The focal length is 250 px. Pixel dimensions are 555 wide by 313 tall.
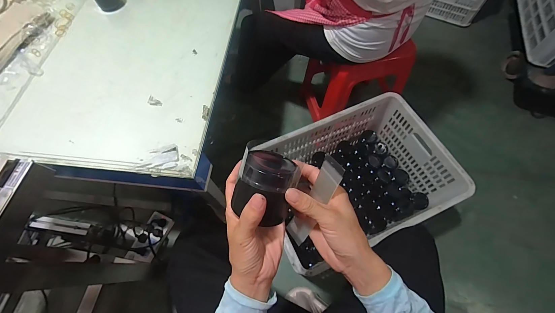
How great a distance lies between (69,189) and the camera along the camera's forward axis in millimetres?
1009

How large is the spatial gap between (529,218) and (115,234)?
174.1cm

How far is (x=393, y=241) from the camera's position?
59.7 cm

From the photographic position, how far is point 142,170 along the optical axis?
0.517 meters

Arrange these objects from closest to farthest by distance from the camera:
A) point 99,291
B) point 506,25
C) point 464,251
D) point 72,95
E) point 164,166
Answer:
point 164,166, point 72,95, point 99,291, point 464,251, point 506,25

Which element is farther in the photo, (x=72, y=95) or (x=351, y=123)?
(x=351, y=123)

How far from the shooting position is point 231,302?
27.6 centimetres

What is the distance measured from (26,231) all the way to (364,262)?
1.203 metres

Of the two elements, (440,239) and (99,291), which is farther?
(440,239)

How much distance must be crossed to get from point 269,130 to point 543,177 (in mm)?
1228

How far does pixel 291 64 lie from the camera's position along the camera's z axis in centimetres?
137.9

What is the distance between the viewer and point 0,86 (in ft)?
1.958

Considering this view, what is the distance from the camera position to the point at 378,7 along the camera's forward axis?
61.3cm

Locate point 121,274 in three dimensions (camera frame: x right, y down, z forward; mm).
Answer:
(-582, 438, 922)

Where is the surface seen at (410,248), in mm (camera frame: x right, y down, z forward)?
(293, 202, 547)

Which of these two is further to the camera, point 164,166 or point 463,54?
point 463,54

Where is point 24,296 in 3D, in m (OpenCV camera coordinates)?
(-0.937, 0.517, 0.916)

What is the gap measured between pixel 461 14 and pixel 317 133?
112.8 centimetres

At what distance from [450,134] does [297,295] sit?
94.0 centimetres

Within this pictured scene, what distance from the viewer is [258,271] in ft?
0.886

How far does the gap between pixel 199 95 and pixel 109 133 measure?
0.215 m

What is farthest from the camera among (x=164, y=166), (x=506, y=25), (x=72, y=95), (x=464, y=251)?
(x=506, y=25)

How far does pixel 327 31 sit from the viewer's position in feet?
2.388
